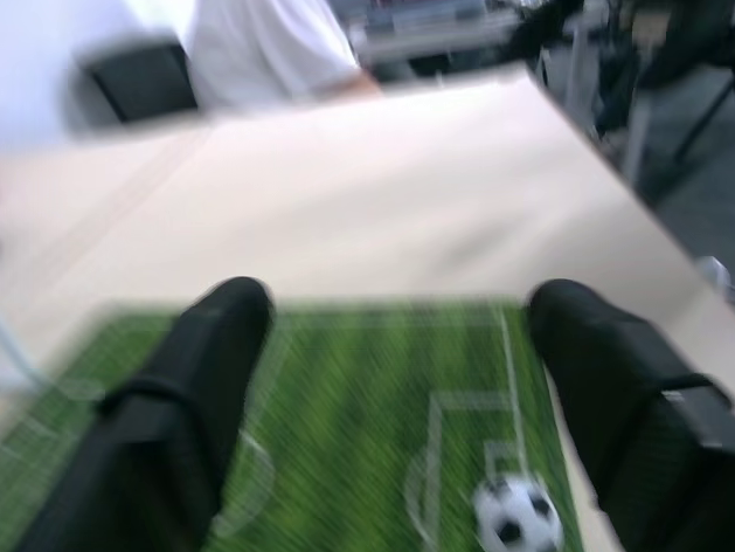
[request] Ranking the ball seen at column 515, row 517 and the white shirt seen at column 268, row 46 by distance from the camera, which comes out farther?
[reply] white shirt
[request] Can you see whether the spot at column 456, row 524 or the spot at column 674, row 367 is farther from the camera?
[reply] spot at column 456, row 524
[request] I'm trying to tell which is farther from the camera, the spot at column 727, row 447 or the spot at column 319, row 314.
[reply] spot at column 319, row 314
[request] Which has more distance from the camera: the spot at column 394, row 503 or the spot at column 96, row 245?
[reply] spot at column 96, row 245
